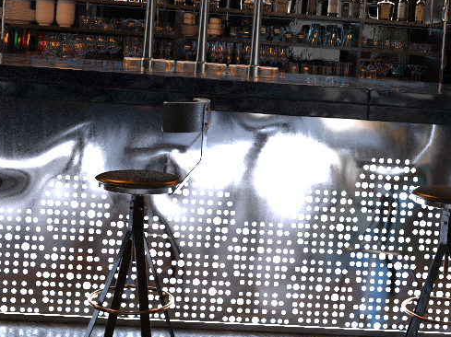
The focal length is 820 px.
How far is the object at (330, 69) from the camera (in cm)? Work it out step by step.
Edge pixels: (305, 67), (349, 69)
True size ≈ 36.5 cm
Apparent size = √((349 − 305)² + (69 − 67)²) = 44 px
Depth = focal length × true size / apparent size = 820 × 36.5 / 44 = 680.2 cm
